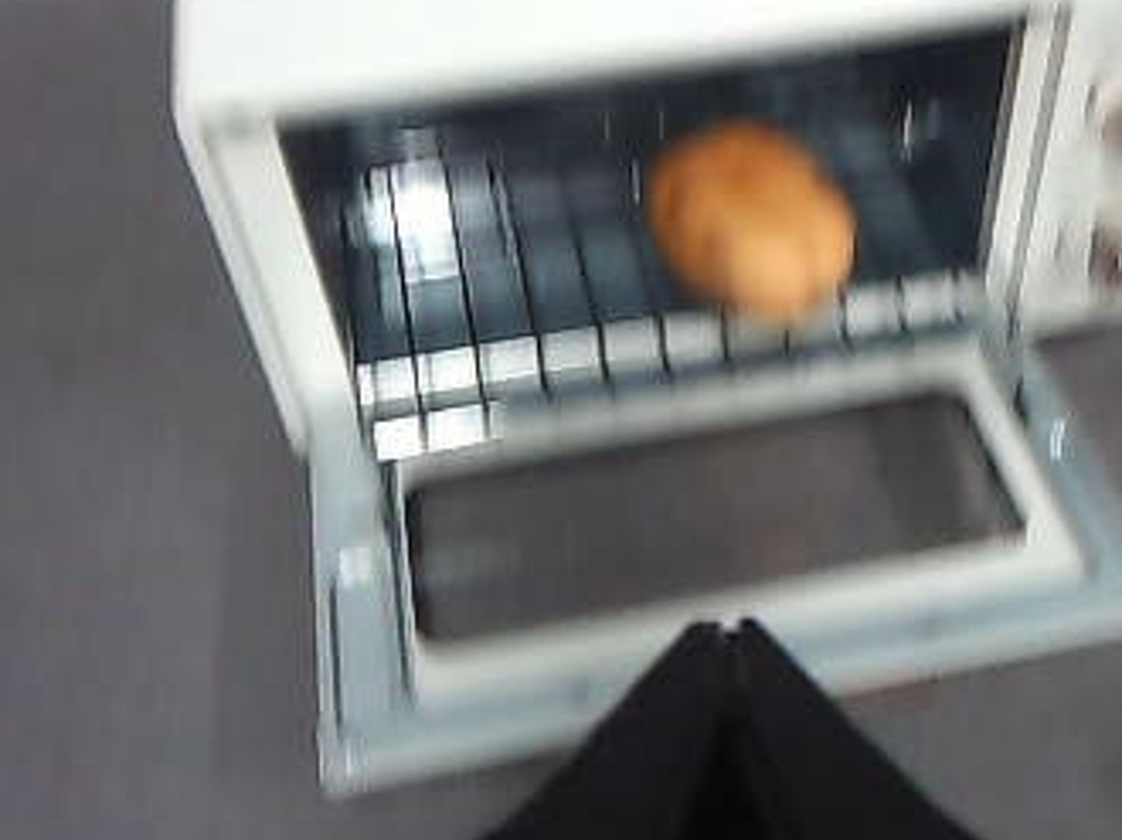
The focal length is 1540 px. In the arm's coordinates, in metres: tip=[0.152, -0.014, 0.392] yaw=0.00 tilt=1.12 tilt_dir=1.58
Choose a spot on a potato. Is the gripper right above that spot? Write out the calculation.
Potato: pixel (753, 215)
Spot straight below the gripper: below the image
Gap right in the image ≈ 0.007 m
Gap up in the image ≈ 0.344 m
Image right, in the arm's axes = (cos(yaw), sin(yaw)) = (cos(0.00), sin(0.00)) = (1.000, 0.000)
Image up, in the arm's axes = (-sin(yaw), cos(yaw)) = (0.000, 1.000)
Move = gap right * image right + gap up * image up = 0.007 * (1.000, 0.000) + 0.344 * (0.000, 1.000) = (0.007, 0.344) m
Goal = tip + move = (0.152, -0.014) + (0.007, 0.344) = (0.159, 0.330) m
Distance to move = sqrt(0.007^2 + 0.344^2) = 0.344 m
Lined up (within 0.02 m)? 0.344 >= 0.02, so no
